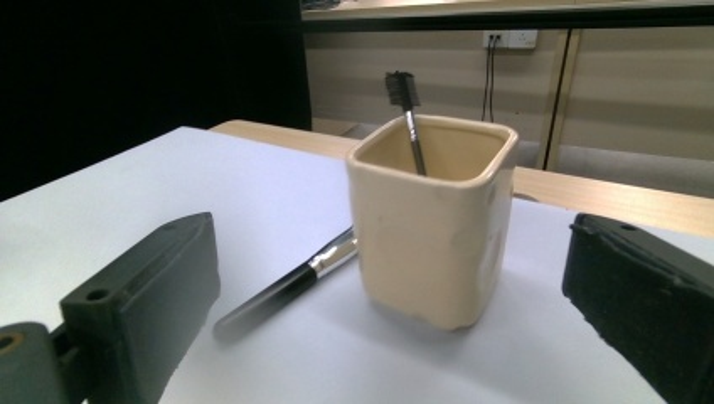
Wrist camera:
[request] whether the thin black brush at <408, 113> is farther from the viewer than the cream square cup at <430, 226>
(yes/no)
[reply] yes
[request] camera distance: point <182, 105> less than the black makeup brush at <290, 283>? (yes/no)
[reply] no
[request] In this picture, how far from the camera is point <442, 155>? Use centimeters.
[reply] 24.6
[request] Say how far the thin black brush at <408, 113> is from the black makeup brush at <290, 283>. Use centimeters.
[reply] 14.3
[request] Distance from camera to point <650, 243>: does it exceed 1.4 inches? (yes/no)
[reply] yes
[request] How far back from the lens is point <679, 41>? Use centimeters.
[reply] 105.1
